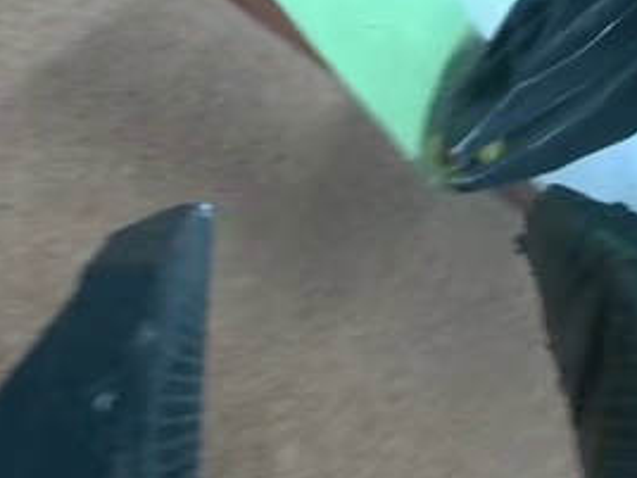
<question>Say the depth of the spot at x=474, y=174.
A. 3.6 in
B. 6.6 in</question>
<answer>B</answer>
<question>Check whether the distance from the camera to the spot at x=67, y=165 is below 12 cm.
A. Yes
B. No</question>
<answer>B</answer>
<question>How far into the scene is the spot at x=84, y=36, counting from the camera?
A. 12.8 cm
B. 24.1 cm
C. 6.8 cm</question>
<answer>B</answer>
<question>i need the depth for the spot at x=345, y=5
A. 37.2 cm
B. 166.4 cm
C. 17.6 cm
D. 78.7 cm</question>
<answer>C</answer>
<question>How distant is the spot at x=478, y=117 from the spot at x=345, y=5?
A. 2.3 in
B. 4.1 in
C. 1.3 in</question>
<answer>C</answer>
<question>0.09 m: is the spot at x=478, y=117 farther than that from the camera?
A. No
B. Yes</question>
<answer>B</answer>
